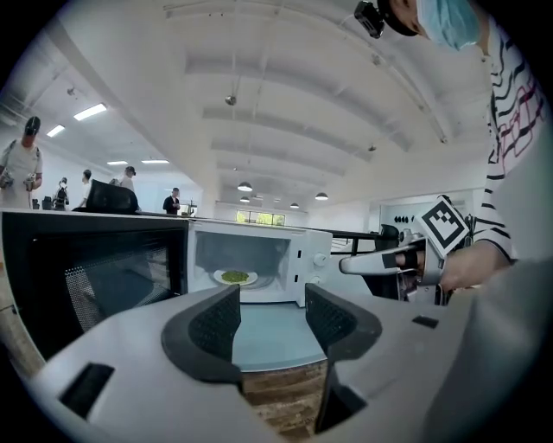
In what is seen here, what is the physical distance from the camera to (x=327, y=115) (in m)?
2.604

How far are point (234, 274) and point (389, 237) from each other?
1721 millimetres

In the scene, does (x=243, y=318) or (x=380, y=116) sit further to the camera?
(x=380, y=116)

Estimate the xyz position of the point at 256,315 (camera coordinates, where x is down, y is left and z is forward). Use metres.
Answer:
(0.273, 0.057, 0.326)

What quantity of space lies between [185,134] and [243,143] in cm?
188.7

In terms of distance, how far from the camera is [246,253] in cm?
62.0

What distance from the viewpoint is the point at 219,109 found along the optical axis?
8.265 feet

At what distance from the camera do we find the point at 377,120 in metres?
2.266

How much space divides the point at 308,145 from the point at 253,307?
14.805 ft

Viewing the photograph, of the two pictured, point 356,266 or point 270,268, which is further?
point 270,268

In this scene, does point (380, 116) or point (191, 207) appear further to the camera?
point (191, 207)

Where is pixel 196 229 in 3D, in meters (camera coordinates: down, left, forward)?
(0.025, 0.218, 0.326)

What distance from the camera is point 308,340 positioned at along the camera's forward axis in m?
0.244

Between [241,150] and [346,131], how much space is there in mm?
3417

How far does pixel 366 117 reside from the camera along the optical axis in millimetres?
2249

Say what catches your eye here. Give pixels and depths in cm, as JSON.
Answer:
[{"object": "plate", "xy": [251, 277], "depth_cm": 44.9}]

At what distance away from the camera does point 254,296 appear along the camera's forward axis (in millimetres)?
368

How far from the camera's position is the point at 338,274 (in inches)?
28.59
